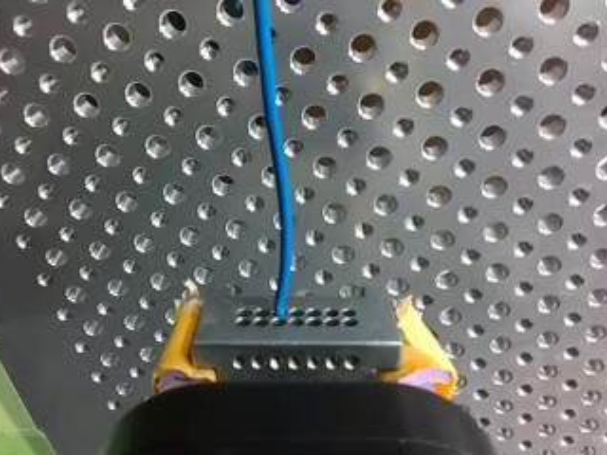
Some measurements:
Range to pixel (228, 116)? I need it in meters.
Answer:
0.206
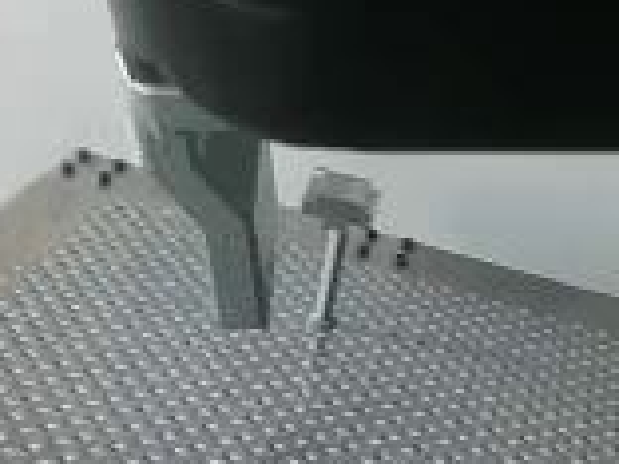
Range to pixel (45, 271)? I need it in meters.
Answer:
0.824
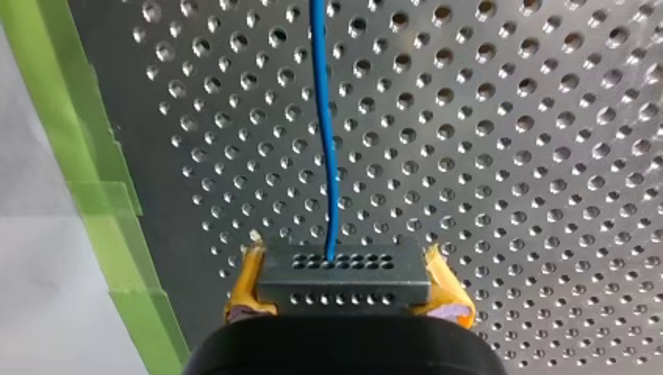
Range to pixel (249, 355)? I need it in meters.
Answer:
0.076
